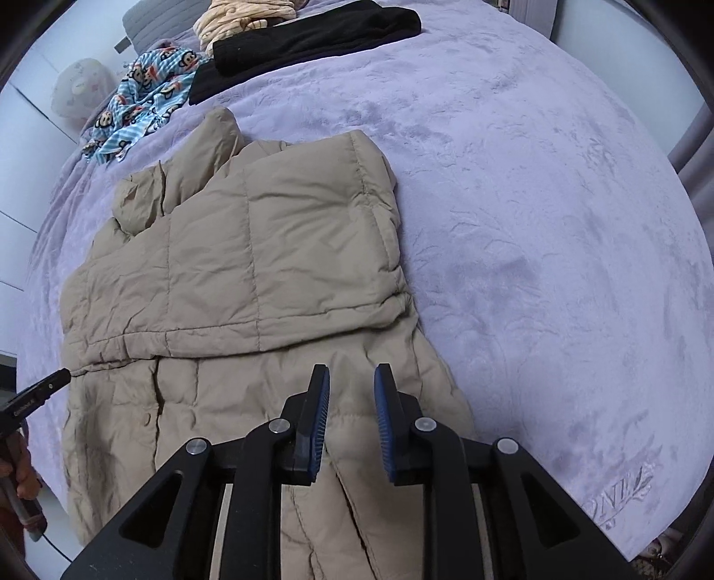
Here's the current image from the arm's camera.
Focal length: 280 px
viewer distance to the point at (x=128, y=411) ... 20.3 cm
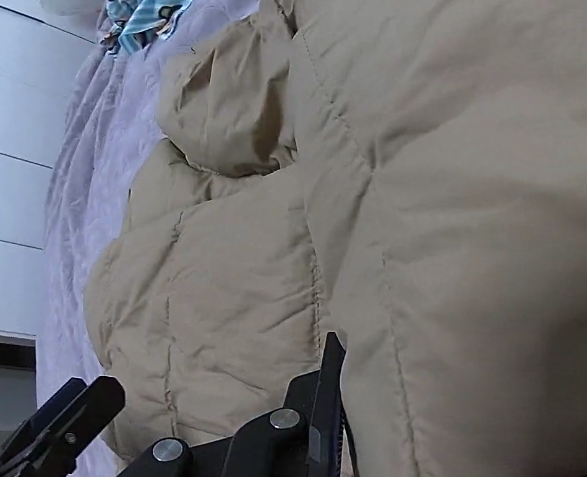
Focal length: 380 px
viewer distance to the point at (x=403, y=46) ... 8.1 cm
